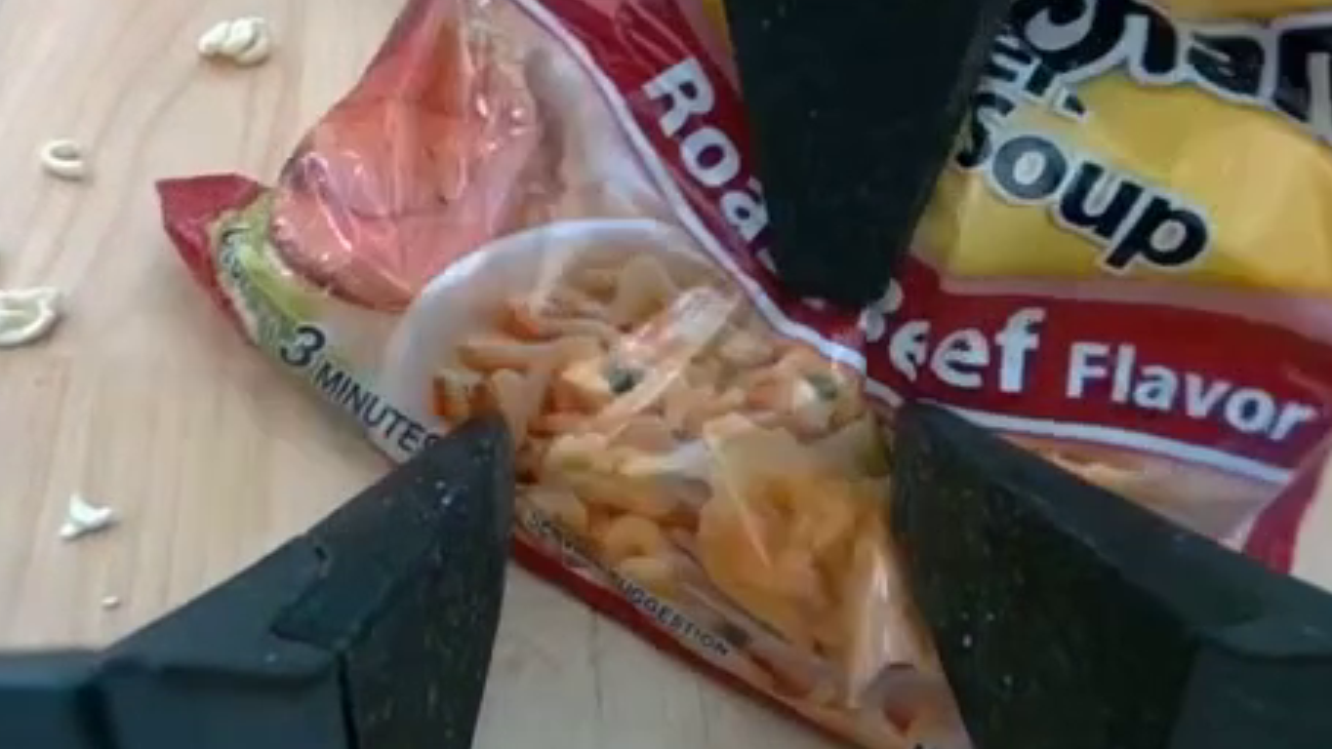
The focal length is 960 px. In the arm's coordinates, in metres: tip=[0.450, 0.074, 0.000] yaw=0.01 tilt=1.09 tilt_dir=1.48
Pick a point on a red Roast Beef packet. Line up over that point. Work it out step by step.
Red Roast Beef packet: pixel (844, 340)
Where the gripper would land: (700, 472)
Offset right in the image ~ 0.011 m
Offset up in the image ~ 0.006 m
Image right, in the arm's axes = (cos(yaw), sin(yaw)) = (cos(0.01), sin(0.01)) = (1.000, 0.010)
Image up, in the arm's axes = (-sin(yaw), cos(yaw)) = (-0.010, 1.000)
Move = offset right * image right + offset up * image up = 0.011 * (1.000, 0.010) + 0.006 * (-0.010, 1.000) = (0.011, 0.006) m
Goal = tip + move = (0.450, 0.074) + (0.011, 0.006) = (0.461, 0.080) m
Distance to move = sqrt(0.011**2 + 0.006**2) = 0.013 m
Lined up to begin with (within 0.02 m)? 0.013 < 0.02, so yes
